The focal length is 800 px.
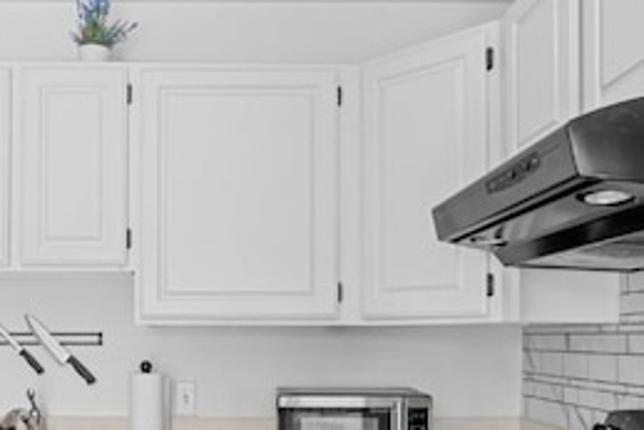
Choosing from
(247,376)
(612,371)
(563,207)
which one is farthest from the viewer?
(247,376)

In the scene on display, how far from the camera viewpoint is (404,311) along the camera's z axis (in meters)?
2.25

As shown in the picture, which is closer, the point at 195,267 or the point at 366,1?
the point at 195,267

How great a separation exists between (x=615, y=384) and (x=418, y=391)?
0.64m

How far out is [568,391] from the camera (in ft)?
7.59

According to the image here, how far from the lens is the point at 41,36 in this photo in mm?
2678

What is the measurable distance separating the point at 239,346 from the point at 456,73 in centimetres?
107

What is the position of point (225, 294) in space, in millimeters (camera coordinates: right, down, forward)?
(-286, 236, 2303)

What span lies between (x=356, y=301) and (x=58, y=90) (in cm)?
107

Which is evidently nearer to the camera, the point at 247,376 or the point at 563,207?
the point at 563,207

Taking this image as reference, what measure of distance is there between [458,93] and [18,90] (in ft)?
4.11

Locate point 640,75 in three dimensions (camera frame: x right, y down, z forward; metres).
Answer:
(0.52, -0.22, 1.42)

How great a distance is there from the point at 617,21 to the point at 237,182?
1.16 meters

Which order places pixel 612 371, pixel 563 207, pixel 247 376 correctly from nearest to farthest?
1. pixel 563 207
2. pixel 612 371
3. pixel 247 376

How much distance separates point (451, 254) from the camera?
218 centimetres

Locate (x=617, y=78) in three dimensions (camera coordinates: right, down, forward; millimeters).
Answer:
(517, -231, 1504)

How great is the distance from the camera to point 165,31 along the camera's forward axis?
2702mm

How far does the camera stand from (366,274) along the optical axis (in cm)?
232

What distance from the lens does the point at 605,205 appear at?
4.46 ft

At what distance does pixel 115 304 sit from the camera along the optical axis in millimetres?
2551

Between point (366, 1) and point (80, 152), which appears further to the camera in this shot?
point (366, 1)

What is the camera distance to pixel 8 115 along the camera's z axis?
233 cm

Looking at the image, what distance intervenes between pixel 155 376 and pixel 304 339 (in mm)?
511
